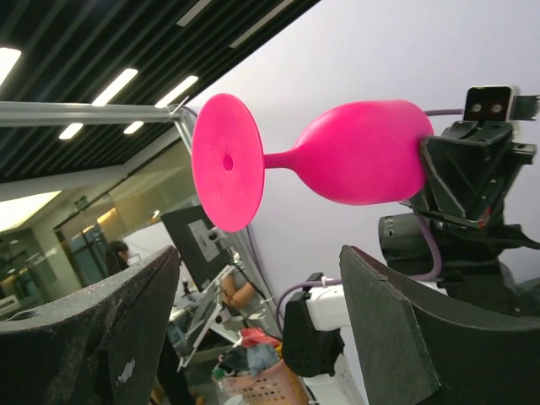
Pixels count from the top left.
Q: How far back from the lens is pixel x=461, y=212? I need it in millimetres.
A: I'd say 260 millimetres.
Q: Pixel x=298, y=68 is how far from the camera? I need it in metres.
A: The depth is 0.736 metres.
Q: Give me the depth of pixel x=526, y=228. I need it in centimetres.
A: About 61.2 centimetres from the camera.
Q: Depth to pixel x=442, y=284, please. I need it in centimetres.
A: It's 36.2 centimetres away.
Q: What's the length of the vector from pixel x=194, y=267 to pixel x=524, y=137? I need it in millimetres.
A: I'd say 725 millimetres.
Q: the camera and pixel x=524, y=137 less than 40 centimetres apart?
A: No
